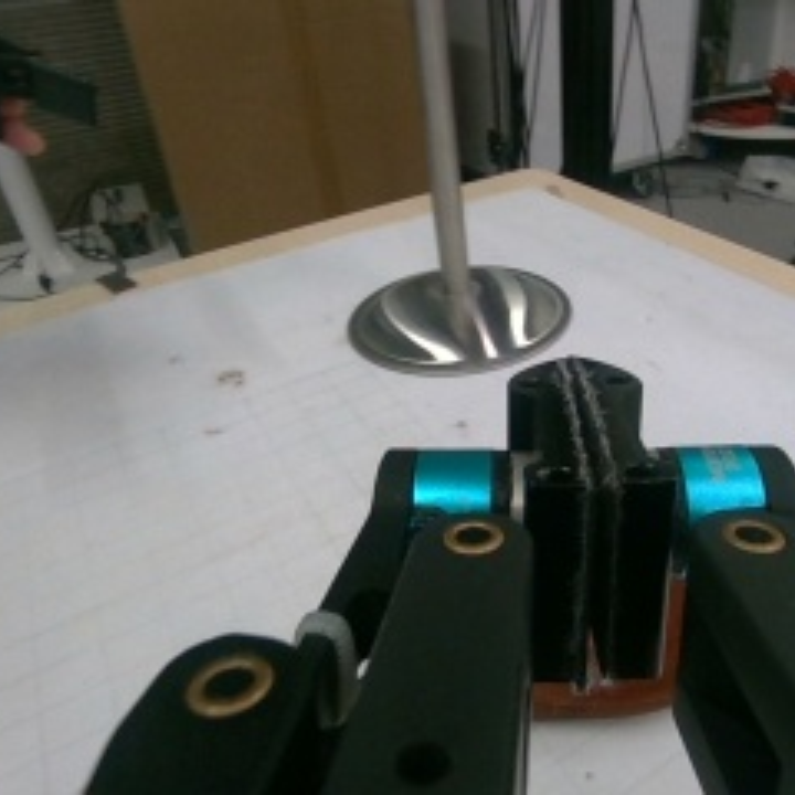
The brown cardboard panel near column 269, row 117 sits 1.786 m from the camera.
